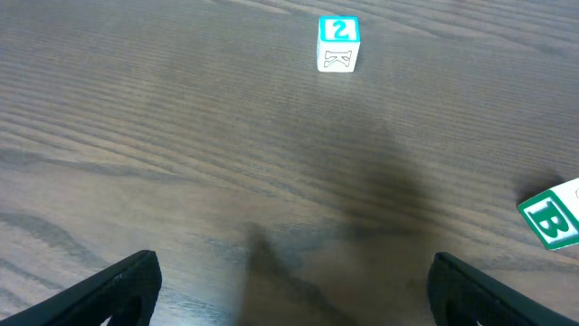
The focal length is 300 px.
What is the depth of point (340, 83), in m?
0.232
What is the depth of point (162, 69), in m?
0.240
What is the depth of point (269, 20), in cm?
26.8
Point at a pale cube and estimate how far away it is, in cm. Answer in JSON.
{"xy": [338, 30], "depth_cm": 21.7}
